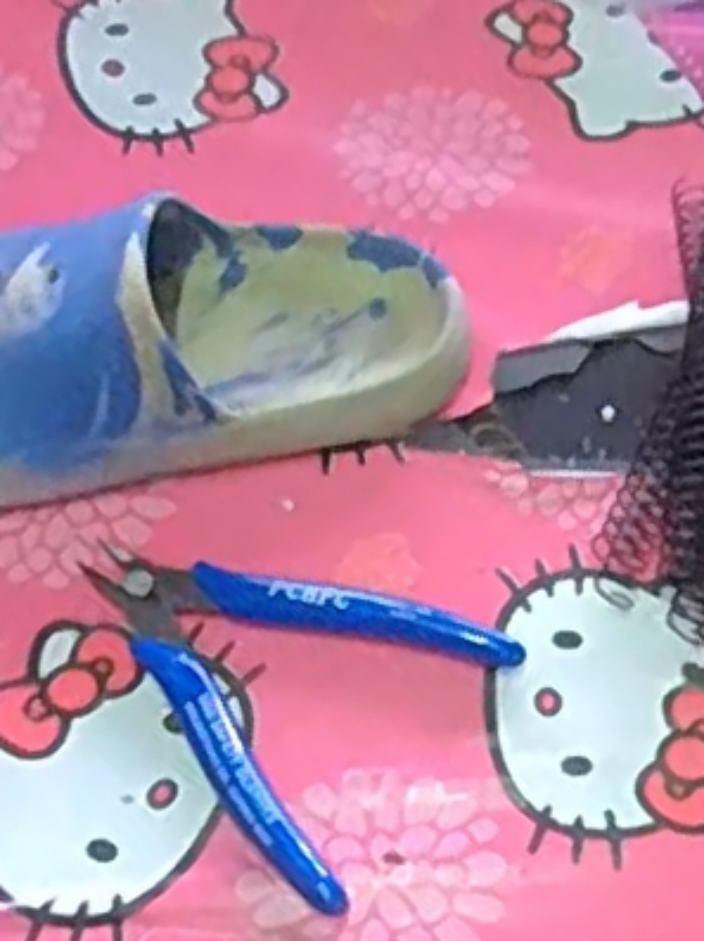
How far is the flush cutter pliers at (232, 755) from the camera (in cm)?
37.7
